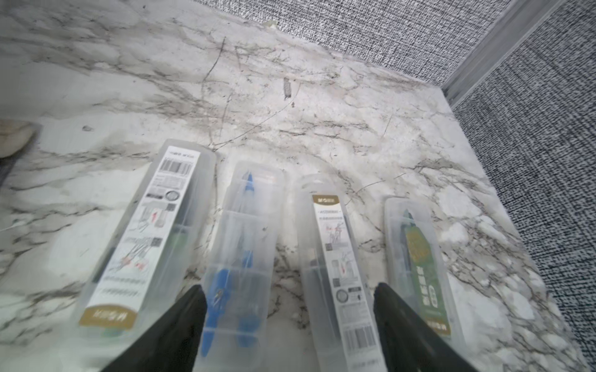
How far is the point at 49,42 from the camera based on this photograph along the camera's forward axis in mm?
215

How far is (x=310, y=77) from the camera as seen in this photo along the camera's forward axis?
31.1 centimetres

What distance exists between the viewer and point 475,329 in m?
0.164

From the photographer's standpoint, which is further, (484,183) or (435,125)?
(435,125)

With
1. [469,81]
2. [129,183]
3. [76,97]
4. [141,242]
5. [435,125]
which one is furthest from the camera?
[469,81]

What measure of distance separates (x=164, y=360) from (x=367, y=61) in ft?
1.490

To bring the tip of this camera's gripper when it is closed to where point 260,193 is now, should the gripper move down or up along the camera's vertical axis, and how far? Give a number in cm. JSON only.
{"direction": "up", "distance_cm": 4.1}

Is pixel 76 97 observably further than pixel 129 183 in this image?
Yes

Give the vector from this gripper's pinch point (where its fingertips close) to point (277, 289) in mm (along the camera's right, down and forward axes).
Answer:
(-11, 19, 50)

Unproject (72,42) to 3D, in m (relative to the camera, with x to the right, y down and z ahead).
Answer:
(-0.236, -0.141, 0.224)

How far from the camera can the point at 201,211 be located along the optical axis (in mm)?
155

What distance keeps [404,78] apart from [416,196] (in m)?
0.279

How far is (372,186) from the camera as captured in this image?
0.220 meters

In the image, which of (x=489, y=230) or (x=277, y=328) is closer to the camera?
(x=277, y=328)

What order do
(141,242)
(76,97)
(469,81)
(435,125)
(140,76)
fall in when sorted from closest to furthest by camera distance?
(141,242) → (76,97) → (140,76) → (435,125) → (469,81)

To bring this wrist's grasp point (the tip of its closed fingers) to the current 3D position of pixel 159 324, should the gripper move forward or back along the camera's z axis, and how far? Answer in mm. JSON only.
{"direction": "back", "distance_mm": 28}

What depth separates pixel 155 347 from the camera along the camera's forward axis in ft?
0.199

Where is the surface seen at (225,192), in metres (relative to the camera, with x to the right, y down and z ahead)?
(-0.053, 0.008, 0.170)

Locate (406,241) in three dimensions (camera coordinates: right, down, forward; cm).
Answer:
(10.2, 5.0, 18.6)

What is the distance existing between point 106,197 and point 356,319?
0.187 meters

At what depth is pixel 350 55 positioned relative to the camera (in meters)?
0.383

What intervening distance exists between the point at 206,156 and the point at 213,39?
21.7cm

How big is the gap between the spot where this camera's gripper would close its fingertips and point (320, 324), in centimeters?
5.2

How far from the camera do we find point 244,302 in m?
0.125

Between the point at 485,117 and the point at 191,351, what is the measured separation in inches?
20.77

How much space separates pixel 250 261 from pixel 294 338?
0.172 feet

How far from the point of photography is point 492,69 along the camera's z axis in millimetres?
381
